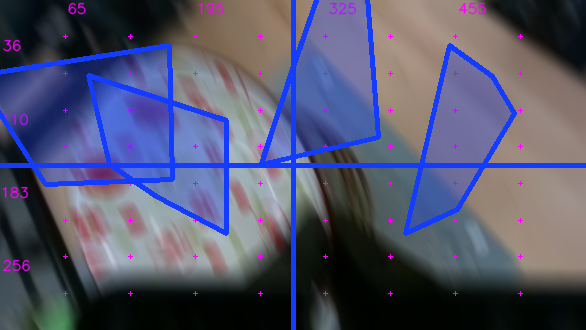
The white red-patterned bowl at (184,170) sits 16 cm from the camera.
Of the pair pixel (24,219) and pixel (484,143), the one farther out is pixel (24,219).
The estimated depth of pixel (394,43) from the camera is 41 cm.
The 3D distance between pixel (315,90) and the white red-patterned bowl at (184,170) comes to 14 cm.
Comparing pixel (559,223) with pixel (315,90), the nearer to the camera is pixel (315,90).
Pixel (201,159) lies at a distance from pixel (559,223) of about 38 cm.
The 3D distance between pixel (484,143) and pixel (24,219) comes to 76 cm.
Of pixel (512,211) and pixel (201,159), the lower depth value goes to pixel (201,159).
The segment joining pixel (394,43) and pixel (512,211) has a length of 26 cm.
